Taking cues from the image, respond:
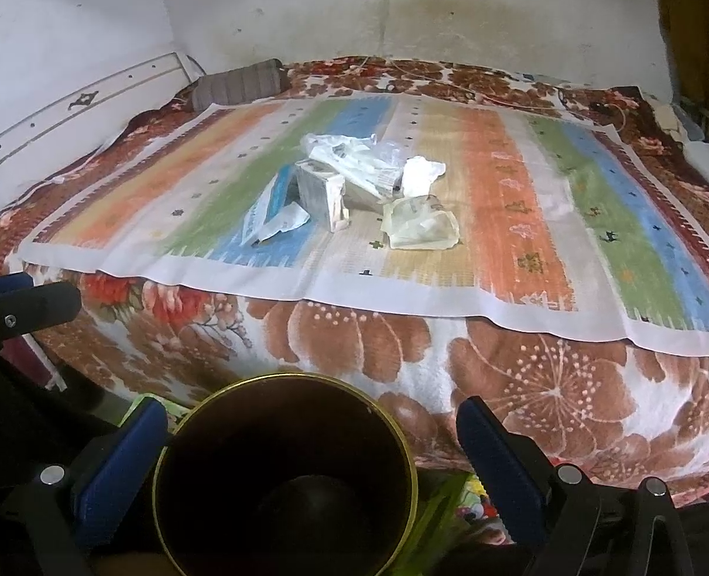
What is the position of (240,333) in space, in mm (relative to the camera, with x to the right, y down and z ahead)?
(-126, 51, 384)

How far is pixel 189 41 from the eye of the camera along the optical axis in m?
1.292

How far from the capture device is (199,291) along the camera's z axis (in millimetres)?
397

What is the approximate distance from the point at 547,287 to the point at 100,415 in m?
1.145

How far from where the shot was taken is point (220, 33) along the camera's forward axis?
1249 mm

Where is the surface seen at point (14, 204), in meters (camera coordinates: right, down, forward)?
(-0.942, -0.256, 0.652)

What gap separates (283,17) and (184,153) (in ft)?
2.901

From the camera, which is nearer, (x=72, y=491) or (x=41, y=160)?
(x=72, y=491)

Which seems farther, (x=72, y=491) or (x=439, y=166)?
(x=439, y=166)

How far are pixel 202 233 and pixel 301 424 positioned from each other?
0.981 ft

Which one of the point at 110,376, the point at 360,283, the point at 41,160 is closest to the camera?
the point at 360,283

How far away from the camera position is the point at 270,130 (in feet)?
2.744

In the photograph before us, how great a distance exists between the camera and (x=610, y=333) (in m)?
0.308

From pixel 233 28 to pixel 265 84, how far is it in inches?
17.03

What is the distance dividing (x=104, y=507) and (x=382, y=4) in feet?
4.944

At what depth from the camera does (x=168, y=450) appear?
0.972ft

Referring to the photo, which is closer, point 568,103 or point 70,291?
point 70,291

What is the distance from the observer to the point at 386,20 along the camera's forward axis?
1.090m

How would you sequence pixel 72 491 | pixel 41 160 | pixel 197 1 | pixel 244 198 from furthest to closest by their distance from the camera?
pixel 197 1 → pixel 41 160 → pixel 244 198 → pixel 72 491

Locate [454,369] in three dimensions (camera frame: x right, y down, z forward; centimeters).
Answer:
(9.8, 7.7, 33.4)

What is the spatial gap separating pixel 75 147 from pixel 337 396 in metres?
1.258

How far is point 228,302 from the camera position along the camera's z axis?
38.8 cm

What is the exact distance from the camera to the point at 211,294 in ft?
1.293
